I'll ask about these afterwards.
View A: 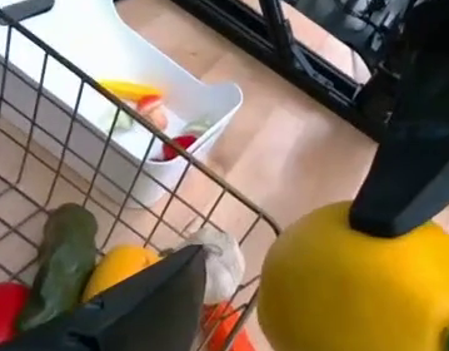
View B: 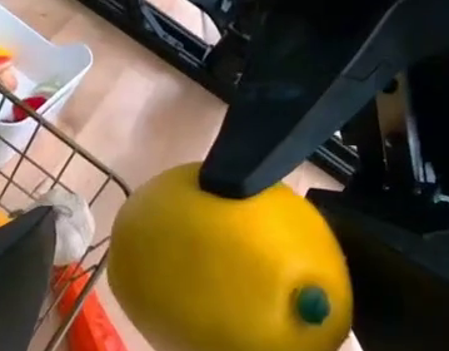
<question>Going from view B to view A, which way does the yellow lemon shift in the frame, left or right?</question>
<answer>right</answer>
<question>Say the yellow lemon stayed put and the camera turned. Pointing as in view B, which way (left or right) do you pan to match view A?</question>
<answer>left</answer>
